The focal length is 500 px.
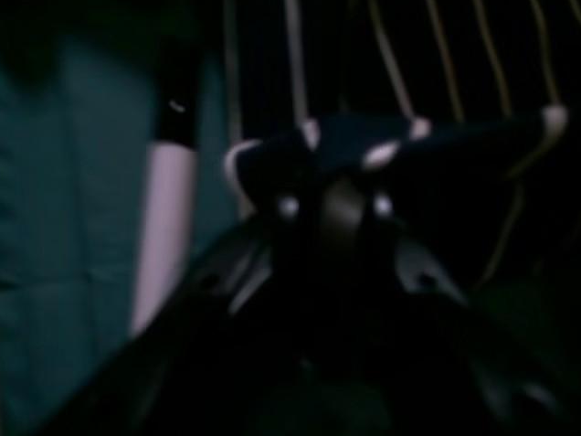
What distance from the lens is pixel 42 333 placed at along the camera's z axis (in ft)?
0.548

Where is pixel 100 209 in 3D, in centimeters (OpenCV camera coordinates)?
(-6.6, -0.2, 18.1)

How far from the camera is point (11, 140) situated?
7.26 inches

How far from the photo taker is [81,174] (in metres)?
0.184

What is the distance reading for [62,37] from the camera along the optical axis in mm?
197

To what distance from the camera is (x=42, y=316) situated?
0.553 feet

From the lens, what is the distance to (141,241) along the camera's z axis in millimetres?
180

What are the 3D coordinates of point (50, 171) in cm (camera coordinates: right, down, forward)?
(-8.4, -1.6, 18.3)

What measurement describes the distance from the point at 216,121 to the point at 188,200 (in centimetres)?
3.4

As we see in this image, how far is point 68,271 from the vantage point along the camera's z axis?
17.4 centimetres

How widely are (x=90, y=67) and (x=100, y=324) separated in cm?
9.5

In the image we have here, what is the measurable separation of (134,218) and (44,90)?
0.190 feet

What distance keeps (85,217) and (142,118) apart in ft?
0.138

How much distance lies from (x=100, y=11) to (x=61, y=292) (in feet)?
0.355

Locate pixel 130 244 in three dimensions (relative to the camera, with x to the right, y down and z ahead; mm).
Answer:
(-56, 10, 179)

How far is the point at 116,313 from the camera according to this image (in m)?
0.172

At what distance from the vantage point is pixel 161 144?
187 mm
